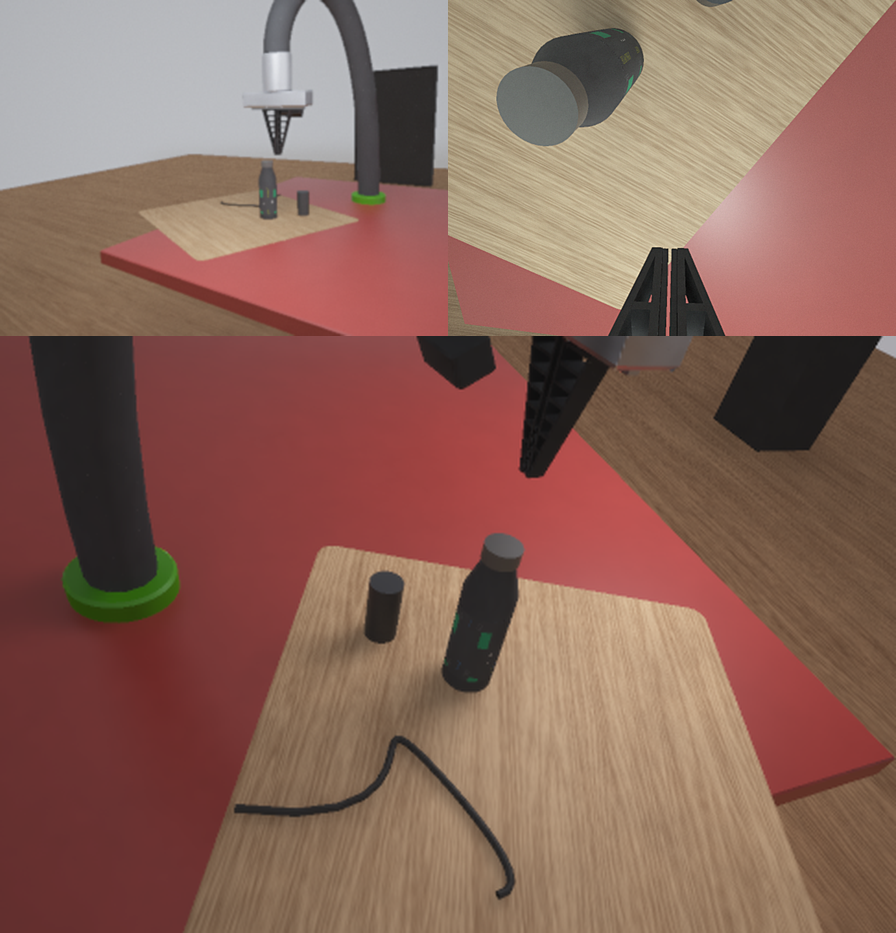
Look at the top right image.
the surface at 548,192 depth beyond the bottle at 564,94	0.189 m
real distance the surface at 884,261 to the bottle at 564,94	0.366 m
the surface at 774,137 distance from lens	0.262 m
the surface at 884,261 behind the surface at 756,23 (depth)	0.100 m
